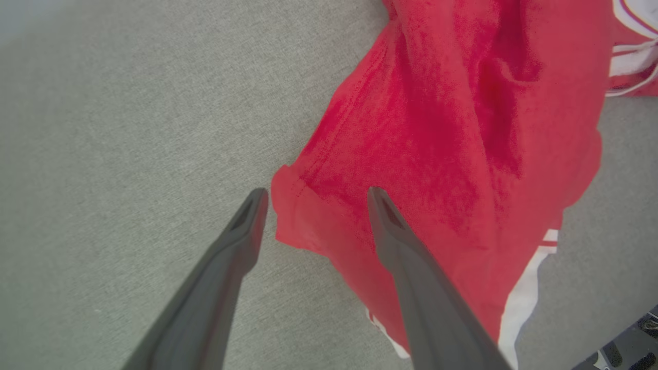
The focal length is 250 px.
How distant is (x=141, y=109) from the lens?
0.635 feet

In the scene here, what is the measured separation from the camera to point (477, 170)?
0.139m

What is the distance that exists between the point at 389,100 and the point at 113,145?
0.214 metres

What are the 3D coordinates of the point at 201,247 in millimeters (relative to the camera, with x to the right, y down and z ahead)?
(-91, 51, 178)

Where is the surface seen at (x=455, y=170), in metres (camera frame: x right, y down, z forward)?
(0.074, -0.004, 0.146)

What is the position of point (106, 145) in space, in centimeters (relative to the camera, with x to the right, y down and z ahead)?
(-17.5, -2.6, 19.1)

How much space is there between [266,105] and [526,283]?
0.234 metres

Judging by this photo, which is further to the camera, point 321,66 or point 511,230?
point 321,66

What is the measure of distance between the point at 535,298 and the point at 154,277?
0.924 ft

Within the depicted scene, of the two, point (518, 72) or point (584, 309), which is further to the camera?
point (584, 309)

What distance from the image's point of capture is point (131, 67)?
0.658ft

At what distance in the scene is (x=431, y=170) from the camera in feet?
0.513

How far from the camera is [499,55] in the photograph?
0.521 ft

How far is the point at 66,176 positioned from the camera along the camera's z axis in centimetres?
19.0

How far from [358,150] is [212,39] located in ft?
0.490

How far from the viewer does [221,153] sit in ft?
0.606

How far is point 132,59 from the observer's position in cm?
20.2

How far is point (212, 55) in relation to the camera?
19.7 cm

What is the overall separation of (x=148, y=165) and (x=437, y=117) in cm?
20.7

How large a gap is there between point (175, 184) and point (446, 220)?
187 millimetres
